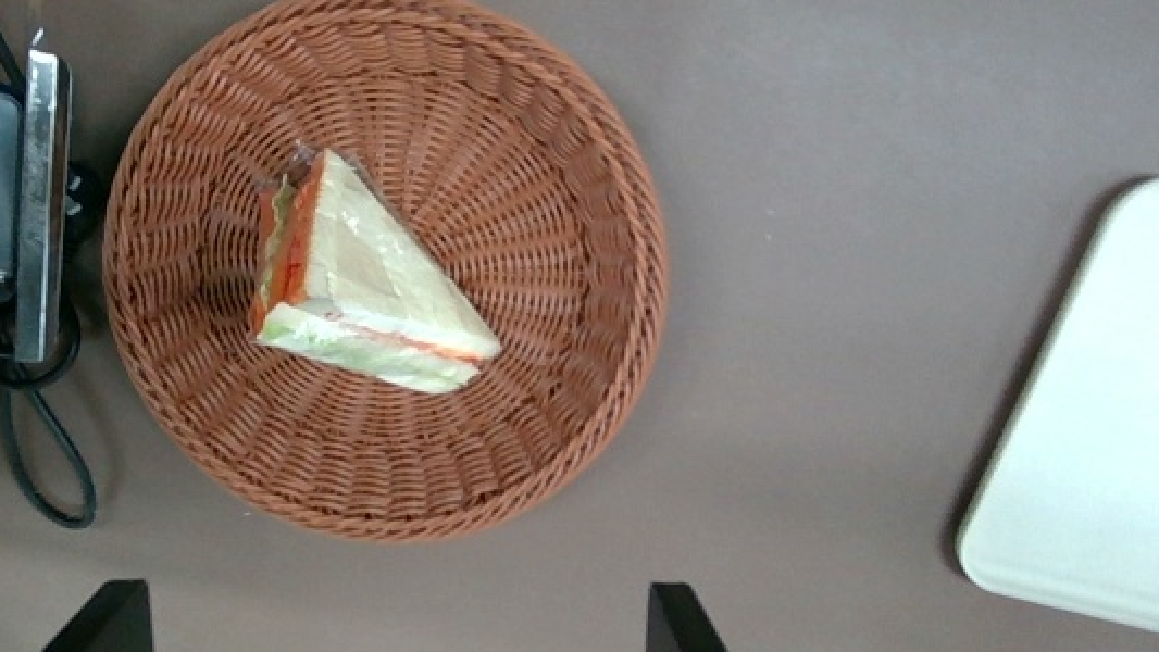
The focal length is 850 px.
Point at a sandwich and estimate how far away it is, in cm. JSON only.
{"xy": [359, 287], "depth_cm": 38.5}
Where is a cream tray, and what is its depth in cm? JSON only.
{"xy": [1083, 468], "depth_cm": 50.9}
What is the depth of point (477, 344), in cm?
45.1
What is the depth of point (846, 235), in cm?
47.8
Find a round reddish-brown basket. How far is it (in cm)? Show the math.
Position in the image: (551, 207)
Edges: (124, 152), (646, 375)
Apparent span = sqrt((646 - 124)**2 + (375 - 152)**2) = 568 px
Actual span ~ 29.0 cm
Distance = focal length * actual span / apparent span = 850 * 29.0 / 568 = 43.4 cm
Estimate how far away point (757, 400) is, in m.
0.506
